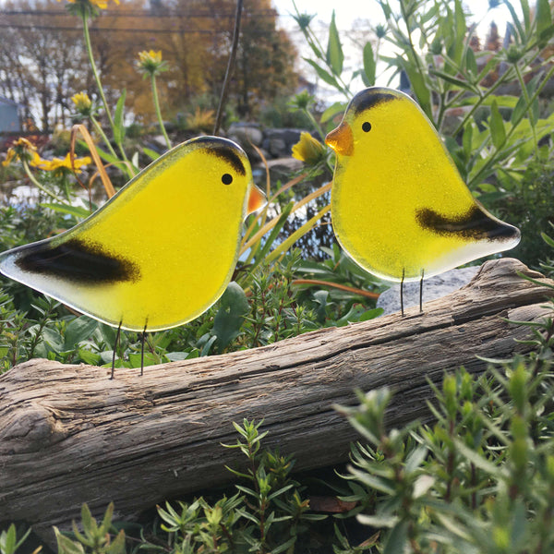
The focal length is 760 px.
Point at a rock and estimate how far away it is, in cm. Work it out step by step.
Location: (428, 289)
Opposite edges: (377, 306), (478, 269)
Apparent size = sqrt((478 - 377)^2 + (306 - 269)^2) = 108 px
Actual size: about 8.5 cm
Distance from the camera = focal length * actual size / apparent size = 760 * 8.5 / 108 = 59.8 cm
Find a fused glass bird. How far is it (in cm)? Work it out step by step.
Location: (404, 194)
Opposite edges: (349, 103), (451, 268)
Apparent size = sqrt((451 - 349)^2 + (268 - 103)^2) = 194 px
Actual size: about 11.6 cm
Distance from the camera = focal length * actual size / apparent size = 760 * 11.6 / 194 = 45.4 cm
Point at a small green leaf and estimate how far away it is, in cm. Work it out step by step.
Location: (230, 315)
Opposite edges: (220, 351), (238, 284)
Apparent size = sqrt((238 - 220)^2 + (351 - 284)^2) = 69 px
Actual size: about 4.8 cm
Distance from the camera = focal length * actual size / apparent size = 760 * 4.8 / 69 = 52.9 cm
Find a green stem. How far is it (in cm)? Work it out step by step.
Location: (102, 90)
Opposite edges: (81, 14), (129, 176)
Apparent size = sqrt((129 - 81)^2 + (176 - 14)^2) = 169 px
Actual size: about 16.1 cm
Distance from the camera = focal length * actual size / apparent size = 760 * 16.1 / 169 = 72.4 cm
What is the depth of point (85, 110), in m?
0.697
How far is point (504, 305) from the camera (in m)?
0.455
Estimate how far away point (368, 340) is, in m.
0.442
